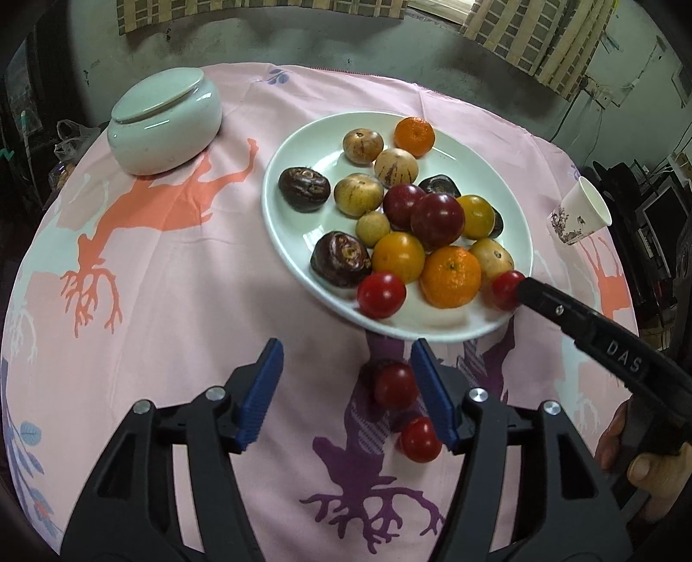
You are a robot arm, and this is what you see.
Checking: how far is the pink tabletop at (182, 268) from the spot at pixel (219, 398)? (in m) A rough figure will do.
It comes to 0.14m.

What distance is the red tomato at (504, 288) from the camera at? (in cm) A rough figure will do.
It's roughly 17cm from the lens.

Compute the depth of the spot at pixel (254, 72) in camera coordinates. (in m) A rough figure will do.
Estimated at 0.31m.

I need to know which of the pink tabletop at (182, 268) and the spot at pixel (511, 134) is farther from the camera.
That would be the spot at pixel (511, 134).

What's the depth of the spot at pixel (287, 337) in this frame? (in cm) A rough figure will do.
Roughly 17cm from the viewpoint.

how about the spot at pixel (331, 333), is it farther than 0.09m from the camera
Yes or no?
Yes.

